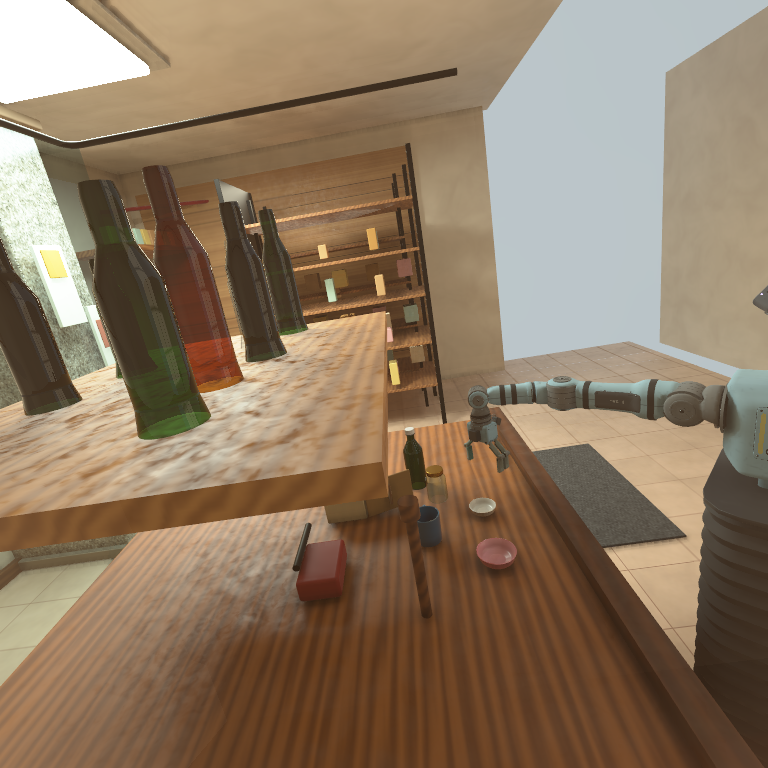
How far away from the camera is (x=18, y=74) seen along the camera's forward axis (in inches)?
96.86

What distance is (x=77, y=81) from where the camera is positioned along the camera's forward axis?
104.24 inches

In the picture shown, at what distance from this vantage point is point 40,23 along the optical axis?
2061 mm

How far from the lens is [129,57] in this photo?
249.9 centimetres

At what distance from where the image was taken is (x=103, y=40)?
7.489 feet
